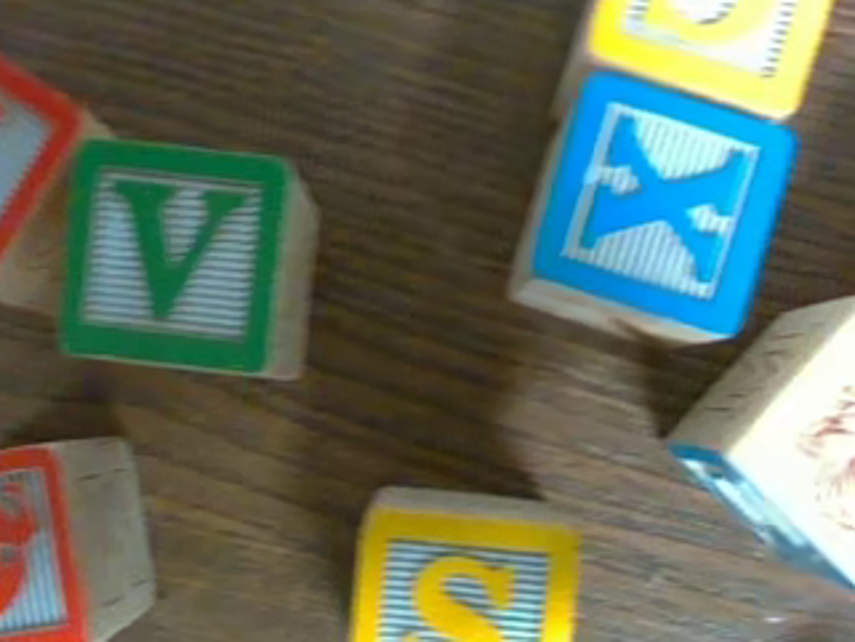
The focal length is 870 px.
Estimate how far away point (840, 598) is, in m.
0.15
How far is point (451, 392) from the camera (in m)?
0.15
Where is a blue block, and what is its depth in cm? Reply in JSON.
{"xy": [664, 195], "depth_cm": 12.0}
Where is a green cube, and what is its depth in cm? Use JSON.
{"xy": [190, 217], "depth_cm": 12.0}
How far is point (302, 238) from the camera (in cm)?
13.6
